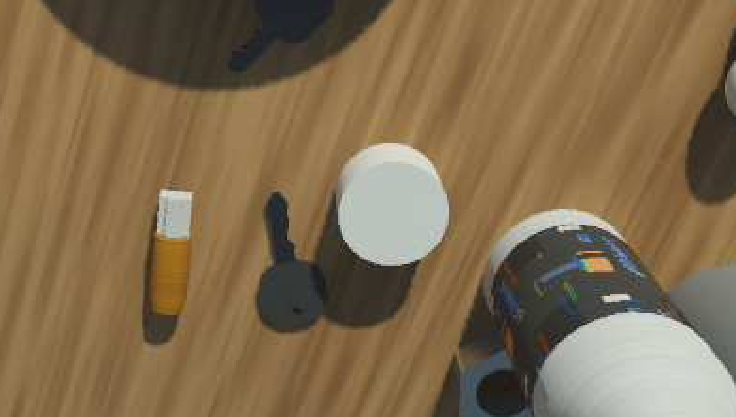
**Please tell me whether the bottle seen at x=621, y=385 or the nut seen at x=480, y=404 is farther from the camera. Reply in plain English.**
The more distant is the nut.

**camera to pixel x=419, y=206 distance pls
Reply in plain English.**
Pixel x=419, y=206 sits about 37.9 cm away.

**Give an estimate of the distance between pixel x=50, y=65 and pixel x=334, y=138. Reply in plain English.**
Estimated: 10.4 cm.

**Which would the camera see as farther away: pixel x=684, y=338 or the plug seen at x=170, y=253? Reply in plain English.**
Probably the plug seen at x=170, y=253.

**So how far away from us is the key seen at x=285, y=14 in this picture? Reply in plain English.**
It's about 37.3 cm away.

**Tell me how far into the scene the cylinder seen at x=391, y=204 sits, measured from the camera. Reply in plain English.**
It's about 37.8 cm away.

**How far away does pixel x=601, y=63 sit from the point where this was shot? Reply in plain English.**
I'd estimate 39.0 cm.

